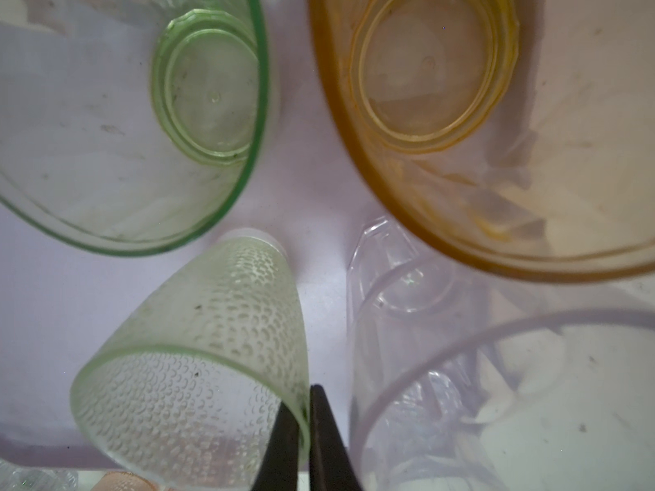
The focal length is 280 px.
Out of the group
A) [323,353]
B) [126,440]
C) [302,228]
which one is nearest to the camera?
[126,440]

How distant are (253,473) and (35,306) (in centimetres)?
17.7

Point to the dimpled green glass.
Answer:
[195, 361]

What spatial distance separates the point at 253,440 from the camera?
0.105 metres

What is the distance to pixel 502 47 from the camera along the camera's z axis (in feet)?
0.365

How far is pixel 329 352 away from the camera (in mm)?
174

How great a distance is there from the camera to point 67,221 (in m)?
0.063

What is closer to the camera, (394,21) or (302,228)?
(394,21)

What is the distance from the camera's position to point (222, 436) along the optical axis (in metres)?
0.106

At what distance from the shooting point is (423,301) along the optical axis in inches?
6.19

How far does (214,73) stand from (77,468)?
30.2 centimetres

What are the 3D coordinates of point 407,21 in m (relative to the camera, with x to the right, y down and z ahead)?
(0.029, -0.079, 0.107)

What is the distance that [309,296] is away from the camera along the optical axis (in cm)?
15.8

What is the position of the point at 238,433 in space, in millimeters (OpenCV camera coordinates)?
(-36, 71, 108)

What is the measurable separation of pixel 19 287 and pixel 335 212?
0.201 metres

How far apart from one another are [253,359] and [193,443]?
0.063 meters

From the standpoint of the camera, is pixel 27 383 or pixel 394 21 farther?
pixel 27 383

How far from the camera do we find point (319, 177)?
133 millimetres
